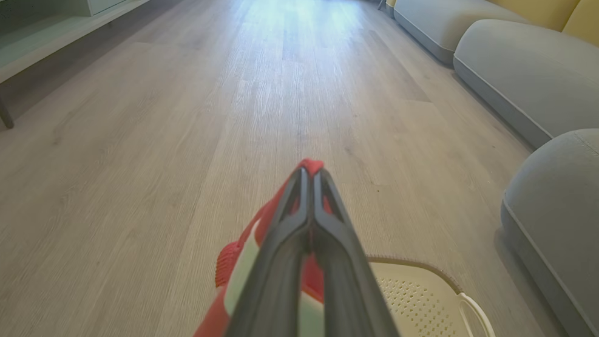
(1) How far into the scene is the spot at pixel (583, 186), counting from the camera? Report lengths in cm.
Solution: Roughly 51.0 cm from the viewpoint.
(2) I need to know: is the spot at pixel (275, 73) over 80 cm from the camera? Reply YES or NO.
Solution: YES
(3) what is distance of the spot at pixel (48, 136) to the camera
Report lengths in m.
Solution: The spot at pixel (48, 136) sits about 0.893 m away.
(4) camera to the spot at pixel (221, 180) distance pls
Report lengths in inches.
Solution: It's 33.0 in away.
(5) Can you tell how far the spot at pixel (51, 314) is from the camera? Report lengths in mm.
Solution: I'd estimate 550 mm.
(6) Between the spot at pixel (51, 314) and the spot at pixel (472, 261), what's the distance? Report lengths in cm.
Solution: Straight line: 86.7 cm.
